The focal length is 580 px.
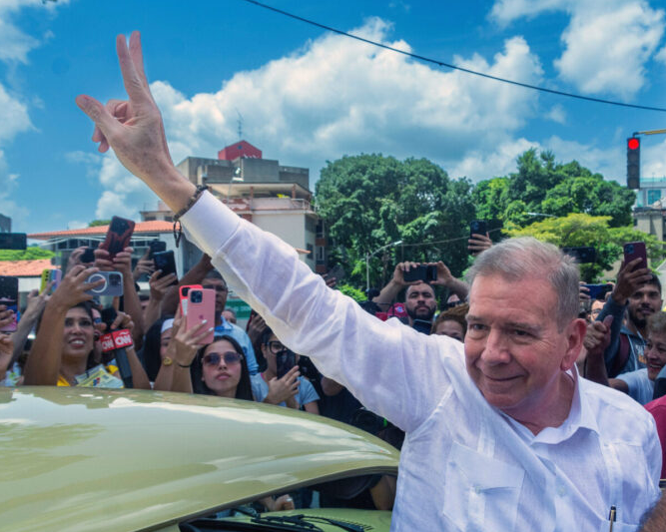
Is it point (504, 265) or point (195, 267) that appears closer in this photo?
point (504, 265)

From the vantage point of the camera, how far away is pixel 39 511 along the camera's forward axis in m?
1.00

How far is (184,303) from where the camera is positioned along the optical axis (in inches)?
117

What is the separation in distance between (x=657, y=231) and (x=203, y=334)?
71577 mm

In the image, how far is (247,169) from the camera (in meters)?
57.9

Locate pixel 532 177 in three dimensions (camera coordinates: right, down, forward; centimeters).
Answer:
(1495, -665, 4445)

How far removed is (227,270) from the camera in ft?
5.00

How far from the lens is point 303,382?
4356mm

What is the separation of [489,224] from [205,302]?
2.65m

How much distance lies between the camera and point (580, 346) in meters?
1.67

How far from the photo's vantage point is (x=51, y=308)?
2655 mm

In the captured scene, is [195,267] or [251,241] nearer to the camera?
[251,241]

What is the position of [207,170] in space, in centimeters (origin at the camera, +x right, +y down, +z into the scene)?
(-1254, -954, 5816)

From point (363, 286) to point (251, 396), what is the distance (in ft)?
134

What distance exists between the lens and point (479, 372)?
1.53m

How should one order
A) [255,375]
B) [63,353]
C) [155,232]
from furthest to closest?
[155,232], [255,375], [63,353]

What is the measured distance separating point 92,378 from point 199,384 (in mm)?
630

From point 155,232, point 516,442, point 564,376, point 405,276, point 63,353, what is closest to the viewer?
point 516,442

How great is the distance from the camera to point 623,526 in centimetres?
146

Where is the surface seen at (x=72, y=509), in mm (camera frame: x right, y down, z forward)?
(-463, 432, 1014)

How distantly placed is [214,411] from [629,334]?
4.20 meters

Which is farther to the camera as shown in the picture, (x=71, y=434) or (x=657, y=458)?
(x=657, y=458)

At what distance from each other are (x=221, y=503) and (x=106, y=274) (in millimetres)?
2989
